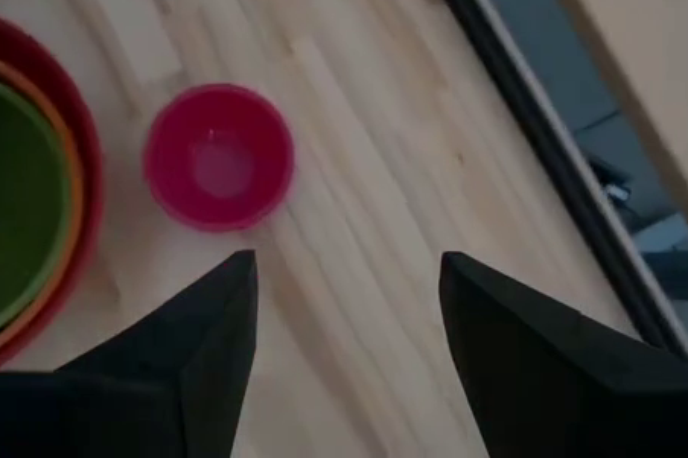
L/R offset to the small magenta bowl seen at [216, 159] from the tips?
=> 8.3 cm left.
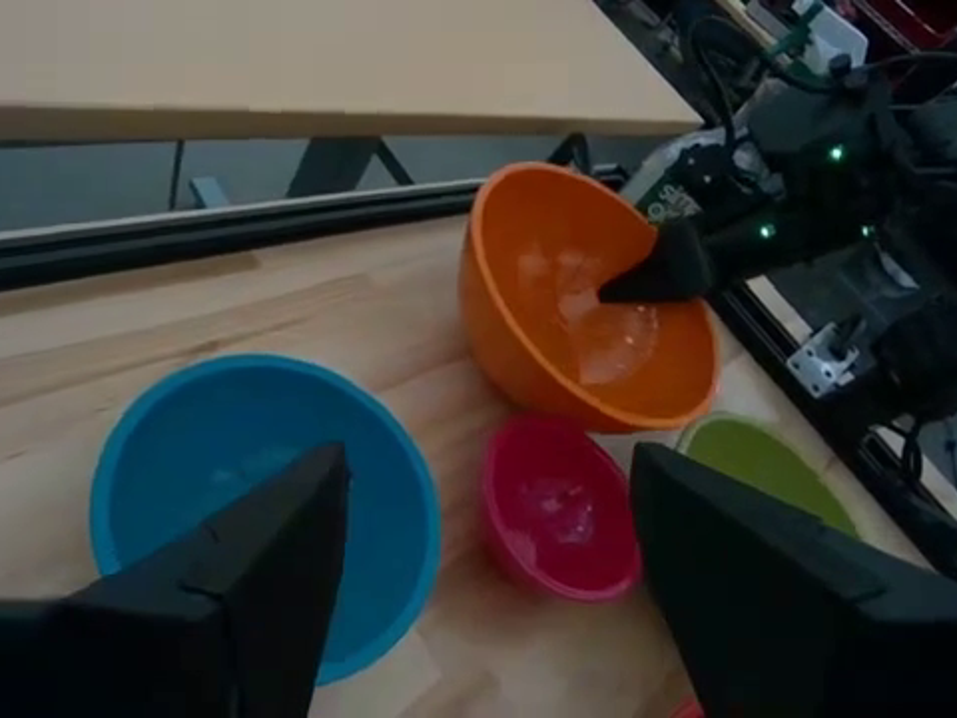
L/R offset to the blue bowl seen at [202, 449] from the tips?
=> 13.0 cm left.
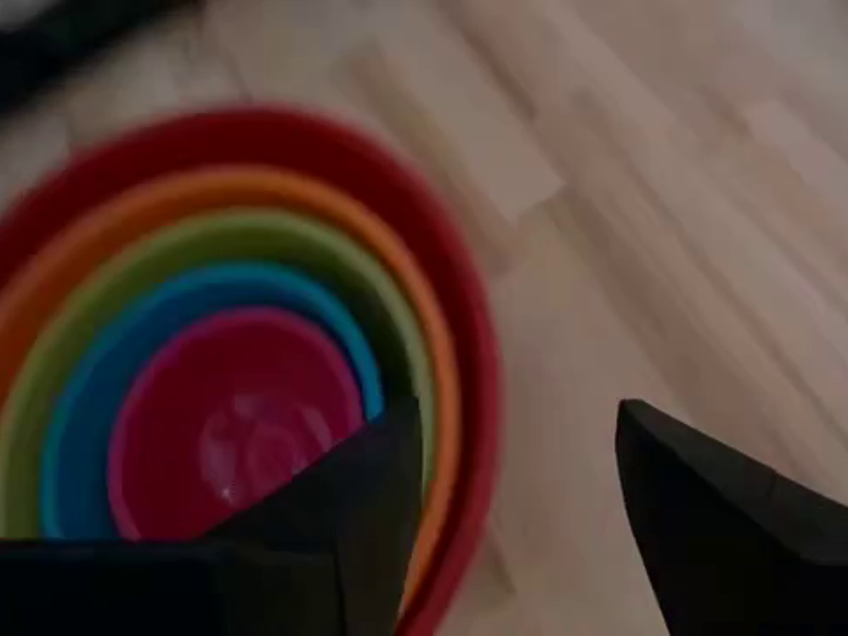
L/R offset to the red bowl seen at [251, 138] from the tips?
=> 10.6 cm left.
